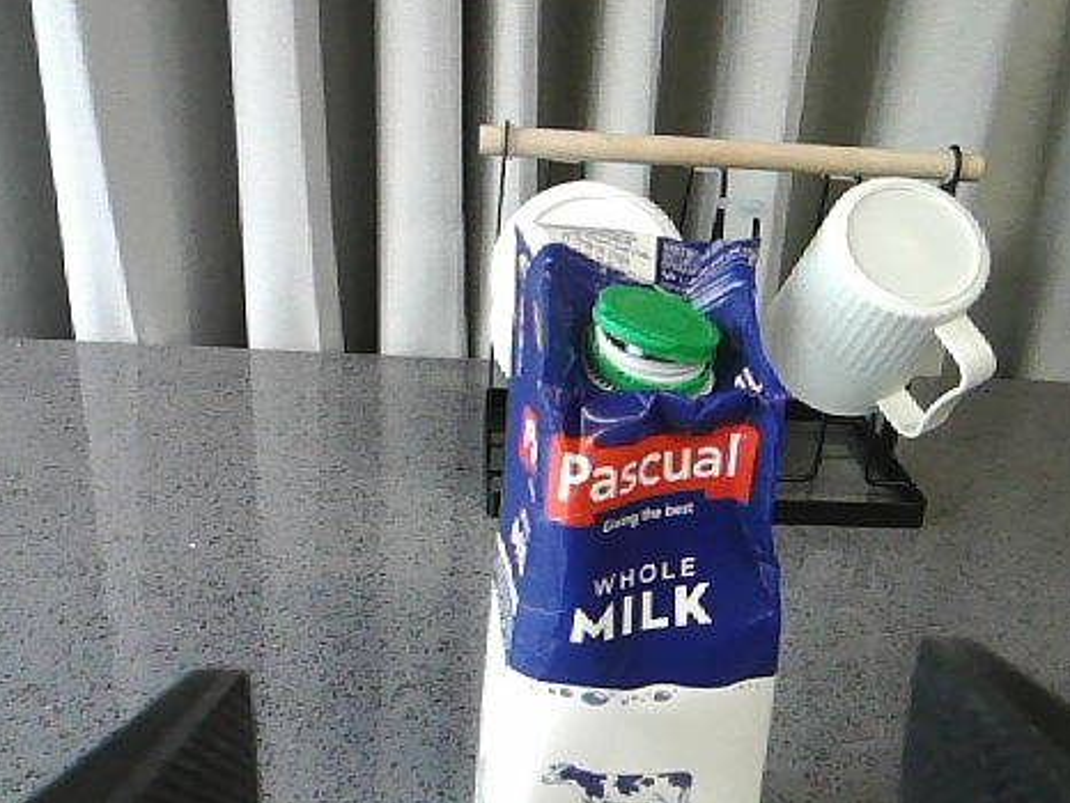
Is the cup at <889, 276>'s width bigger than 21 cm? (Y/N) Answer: N
